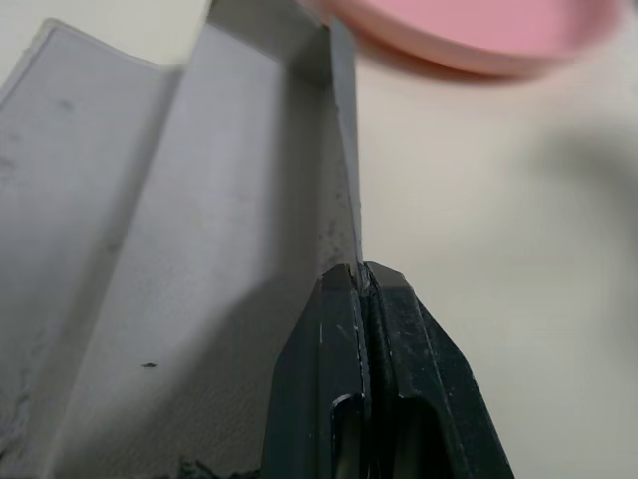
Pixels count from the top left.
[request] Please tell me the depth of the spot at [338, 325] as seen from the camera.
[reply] around 67 mm
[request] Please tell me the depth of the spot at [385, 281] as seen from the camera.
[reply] around 78 mm
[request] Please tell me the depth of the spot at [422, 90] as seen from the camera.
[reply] around 197 mm
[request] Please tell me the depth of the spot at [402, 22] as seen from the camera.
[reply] around 176 mm
